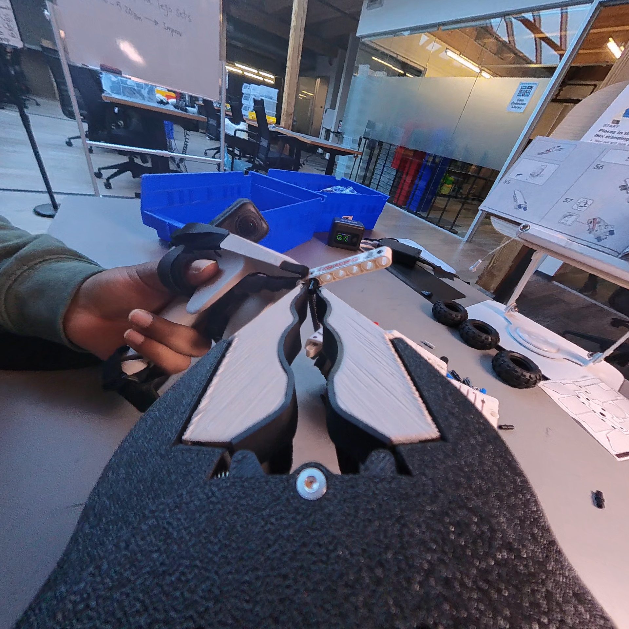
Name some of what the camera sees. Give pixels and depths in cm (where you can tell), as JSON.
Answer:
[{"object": "worktop", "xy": [68, 442], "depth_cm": 19.3}, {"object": "small white connector", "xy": [314, 343], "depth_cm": 24.3}, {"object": "thin black axle", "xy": [314, 308]}]

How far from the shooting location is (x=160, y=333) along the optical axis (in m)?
0.183

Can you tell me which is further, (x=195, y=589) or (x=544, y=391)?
(x=544, y=391)

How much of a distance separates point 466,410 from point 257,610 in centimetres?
6.1

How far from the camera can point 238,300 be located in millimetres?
206

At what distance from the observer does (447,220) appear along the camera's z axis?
14.400ft

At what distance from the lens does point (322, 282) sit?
0.489ft

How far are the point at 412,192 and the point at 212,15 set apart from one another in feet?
12.823

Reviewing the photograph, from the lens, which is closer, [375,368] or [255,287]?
[375,368]

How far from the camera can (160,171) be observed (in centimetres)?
251.1

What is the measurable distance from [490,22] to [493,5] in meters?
0.153

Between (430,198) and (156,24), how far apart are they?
4226 mm

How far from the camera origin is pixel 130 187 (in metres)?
2.710

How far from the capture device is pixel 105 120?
7.499 ft

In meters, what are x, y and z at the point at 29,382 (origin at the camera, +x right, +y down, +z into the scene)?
(-0.241, 0.057, 0.223)

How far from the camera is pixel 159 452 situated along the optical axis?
61 millimetres

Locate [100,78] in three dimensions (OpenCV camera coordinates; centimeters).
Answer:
(-166.9, -184.0, 205.7)
